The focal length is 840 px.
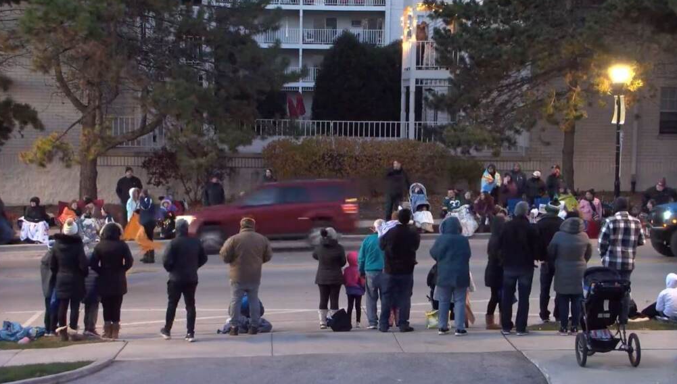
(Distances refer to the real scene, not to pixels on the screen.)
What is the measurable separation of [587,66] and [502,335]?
15656mm

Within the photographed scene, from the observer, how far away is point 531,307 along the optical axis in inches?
549

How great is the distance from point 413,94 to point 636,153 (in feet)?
26.9

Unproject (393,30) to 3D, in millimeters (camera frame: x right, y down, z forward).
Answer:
(3283, -9589, 49802)

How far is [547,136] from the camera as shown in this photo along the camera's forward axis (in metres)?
29.6

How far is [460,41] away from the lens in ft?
80.8

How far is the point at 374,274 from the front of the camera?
37.8ft

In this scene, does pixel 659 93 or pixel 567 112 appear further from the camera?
pixel 659 93

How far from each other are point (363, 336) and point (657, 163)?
73.1ft

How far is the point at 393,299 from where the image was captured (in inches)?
447

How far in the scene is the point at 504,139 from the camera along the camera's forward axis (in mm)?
25422

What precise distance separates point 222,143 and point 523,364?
15990 millimetres

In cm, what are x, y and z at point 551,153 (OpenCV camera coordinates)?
(748, -134, 2955)

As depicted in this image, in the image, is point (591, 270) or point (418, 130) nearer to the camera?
point (591, 270)

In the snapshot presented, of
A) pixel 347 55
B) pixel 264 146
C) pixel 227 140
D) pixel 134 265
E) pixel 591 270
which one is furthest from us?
pixel 347 55

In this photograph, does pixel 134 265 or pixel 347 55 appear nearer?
pixel 134 265

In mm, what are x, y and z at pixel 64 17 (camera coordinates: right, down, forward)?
(-6602, -4214, 20274)

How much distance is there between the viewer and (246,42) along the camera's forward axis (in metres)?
25.0

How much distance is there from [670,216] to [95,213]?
12811 mm

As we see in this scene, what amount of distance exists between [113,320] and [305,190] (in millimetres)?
9006

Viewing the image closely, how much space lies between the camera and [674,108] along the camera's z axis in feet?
100.0

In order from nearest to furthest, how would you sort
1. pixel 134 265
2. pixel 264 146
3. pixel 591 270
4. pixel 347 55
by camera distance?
pixel 591 270 → pixel 134 265 → pixel 264 146 → pixel 347 55

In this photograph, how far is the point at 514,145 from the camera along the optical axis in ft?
86.9
